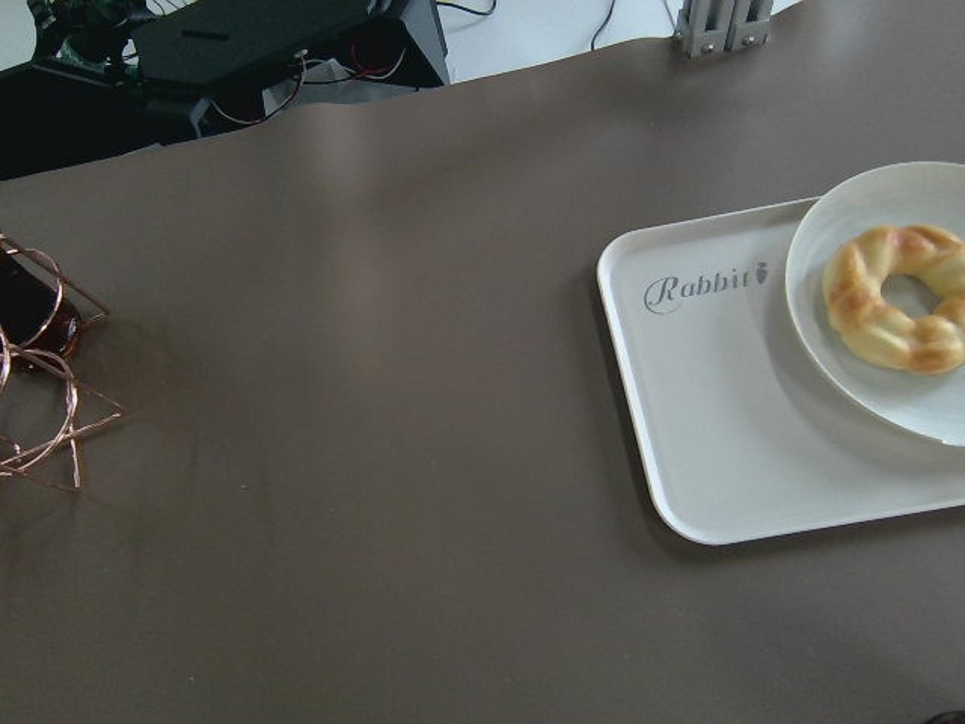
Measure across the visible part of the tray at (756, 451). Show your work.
Physical size ≈ 22.1 cm
Edges: (753, 211), (811, 528)
Size in the image = sqrt((811 - 753)^2 + (528 - 211)^2) = 322 px
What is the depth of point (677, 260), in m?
0.50
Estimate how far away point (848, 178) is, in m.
0.51
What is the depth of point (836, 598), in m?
0.40
